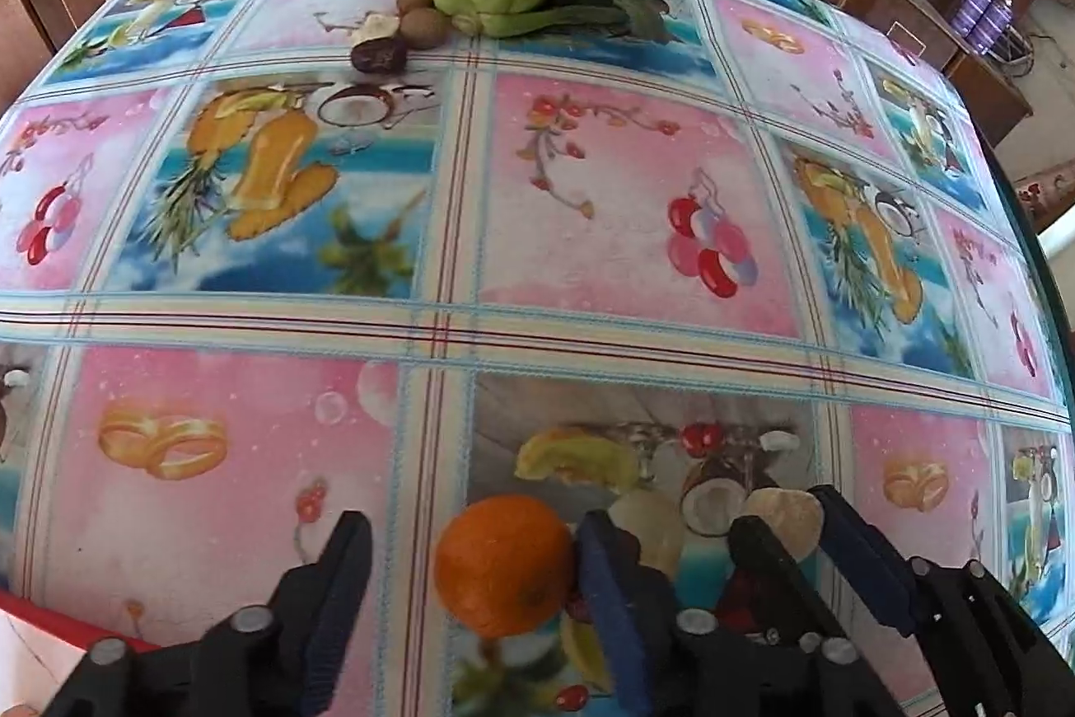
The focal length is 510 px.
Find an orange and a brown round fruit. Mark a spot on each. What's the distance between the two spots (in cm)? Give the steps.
Orange: pixel (507, 551), depth ≈ 10.9 cm
Brown round fruit: pixel (424, 26), depth ≈ 18.3 cm
Offset across the image ≈ 20.3 cm
Depth offset = 18.3 - 10.9 = 7.4 cm
Straight-line distance = sqrt(offset across the image^2 + depth offset^2) = sqrt(20.3^2 + 7.4^2) = 21.6 cm
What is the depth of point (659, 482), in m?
0.138
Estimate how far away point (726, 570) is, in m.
0.131
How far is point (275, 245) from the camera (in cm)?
15.6
